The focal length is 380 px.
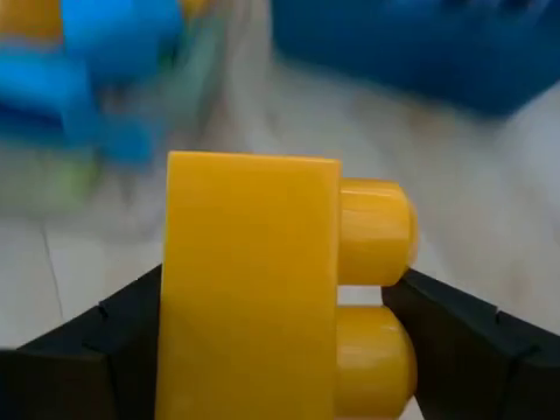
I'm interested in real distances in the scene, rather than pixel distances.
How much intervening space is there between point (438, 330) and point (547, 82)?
210 mm

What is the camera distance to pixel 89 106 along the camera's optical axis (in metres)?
0.182

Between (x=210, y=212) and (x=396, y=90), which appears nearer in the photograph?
(x=210, y=212)

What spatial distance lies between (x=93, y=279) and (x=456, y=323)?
17.6 cm

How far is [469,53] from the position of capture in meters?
0.218

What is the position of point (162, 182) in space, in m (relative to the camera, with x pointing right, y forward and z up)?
(-0.069, 0.218, 0.016)

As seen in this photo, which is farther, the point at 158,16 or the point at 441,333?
the point at 158,16

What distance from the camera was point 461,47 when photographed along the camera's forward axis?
21.7cm

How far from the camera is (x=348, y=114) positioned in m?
0.255

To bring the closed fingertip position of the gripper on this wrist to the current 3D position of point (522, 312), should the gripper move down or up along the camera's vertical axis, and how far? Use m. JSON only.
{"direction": "down", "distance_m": 0.035}

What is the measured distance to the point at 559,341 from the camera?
66mm

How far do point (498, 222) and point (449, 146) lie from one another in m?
0.056

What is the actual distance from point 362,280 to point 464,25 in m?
0.180

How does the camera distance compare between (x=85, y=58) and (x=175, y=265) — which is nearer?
(x=175, y=265)

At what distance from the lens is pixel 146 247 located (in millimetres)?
201

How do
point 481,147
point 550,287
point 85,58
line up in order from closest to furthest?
point 85,58 < point 550,287 < point 481,147

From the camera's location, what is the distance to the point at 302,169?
7.9cm

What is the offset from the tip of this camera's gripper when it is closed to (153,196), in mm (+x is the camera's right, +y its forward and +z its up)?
(-75, 105, 27)

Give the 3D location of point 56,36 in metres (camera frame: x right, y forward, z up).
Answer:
(-0.130, 0.209, 0.101)

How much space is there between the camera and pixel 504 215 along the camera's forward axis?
0.234m

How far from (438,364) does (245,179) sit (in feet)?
0.181

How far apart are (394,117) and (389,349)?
0.206 metres

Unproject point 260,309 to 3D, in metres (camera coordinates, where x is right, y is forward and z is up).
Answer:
(-0.004, 0.074, -0.020)

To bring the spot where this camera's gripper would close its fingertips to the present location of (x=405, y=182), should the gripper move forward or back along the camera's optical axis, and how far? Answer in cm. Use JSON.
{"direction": "forward", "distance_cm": 12.7}

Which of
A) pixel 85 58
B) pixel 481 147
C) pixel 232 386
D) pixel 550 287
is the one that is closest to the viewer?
pixel 232 386

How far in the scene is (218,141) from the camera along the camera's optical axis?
234 mm

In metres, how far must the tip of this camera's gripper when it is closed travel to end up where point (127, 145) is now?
0.147
